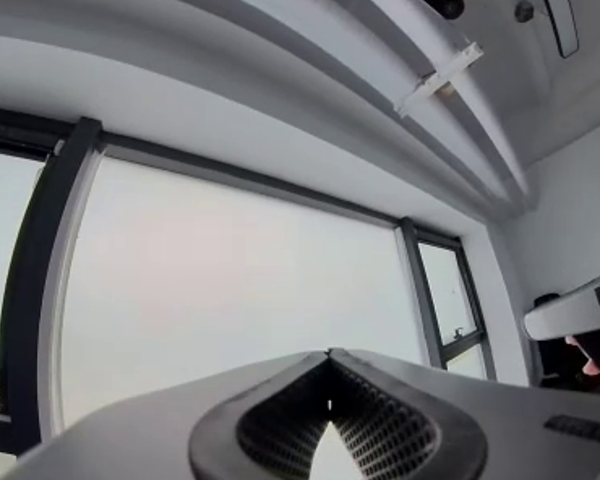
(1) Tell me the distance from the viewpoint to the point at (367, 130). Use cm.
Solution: I'd estimate 107.7cm.
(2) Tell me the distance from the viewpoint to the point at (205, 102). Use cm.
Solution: I'd estimate 64.4cm.
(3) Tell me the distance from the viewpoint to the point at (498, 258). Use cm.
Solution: I'd estimate 174.3cm.
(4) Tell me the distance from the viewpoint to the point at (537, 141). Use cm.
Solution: I'd estimate 203.9cm.
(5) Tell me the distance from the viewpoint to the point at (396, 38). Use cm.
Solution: I'd estimate 156.9cm.
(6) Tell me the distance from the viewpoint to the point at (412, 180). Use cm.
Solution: I'd estimate 116.3cm.
